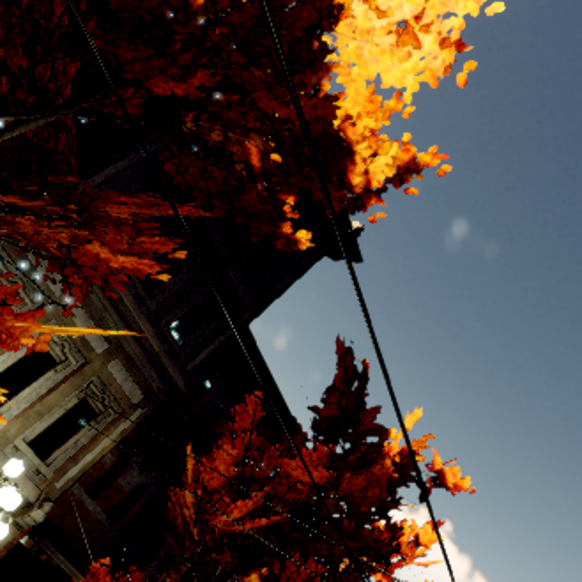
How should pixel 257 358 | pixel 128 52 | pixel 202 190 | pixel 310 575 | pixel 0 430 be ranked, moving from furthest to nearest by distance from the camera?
1. pixel 257 358
2. pixel 0 430
3. pixel 310 575
4. pixel 202 190
5. pixel 128 52

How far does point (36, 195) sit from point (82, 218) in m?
1.90

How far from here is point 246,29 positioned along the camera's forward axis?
255 inches

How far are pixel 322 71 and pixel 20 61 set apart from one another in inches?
201

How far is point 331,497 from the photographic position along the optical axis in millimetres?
12018

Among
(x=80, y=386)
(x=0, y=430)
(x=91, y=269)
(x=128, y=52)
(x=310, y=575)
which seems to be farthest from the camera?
(x=80, y=386)

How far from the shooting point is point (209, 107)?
7033 mm

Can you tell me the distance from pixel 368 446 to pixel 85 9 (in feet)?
29.8

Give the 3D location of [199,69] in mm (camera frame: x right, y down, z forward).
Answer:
(-969, -2438, 6420)

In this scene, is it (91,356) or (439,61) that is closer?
(439,61)

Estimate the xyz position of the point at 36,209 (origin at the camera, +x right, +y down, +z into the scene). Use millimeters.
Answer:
(-3193, -1040, 7699)

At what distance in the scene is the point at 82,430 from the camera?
13052 mm

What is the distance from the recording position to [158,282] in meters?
13.7

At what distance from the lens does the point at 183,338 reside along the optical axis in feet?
47.6

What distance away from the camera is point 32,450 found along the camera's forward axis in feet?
40.7

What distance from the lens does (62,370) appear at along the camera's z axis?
1253 cm

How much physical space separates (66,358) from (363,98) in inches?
345

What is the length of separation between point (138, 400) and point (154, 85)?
8931 millimetres

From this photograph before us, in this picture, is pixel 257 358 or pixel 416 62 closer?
pixel 416 62

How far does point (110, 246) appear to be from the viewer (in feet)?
22.4

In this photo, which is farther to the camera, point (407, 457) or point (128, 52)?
point (407, 457)

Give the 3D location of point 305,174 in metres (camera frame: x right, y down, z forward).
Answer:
(0.24, -1.63, 7.95)

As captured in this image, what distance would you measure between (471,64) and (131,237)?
4.42 metres
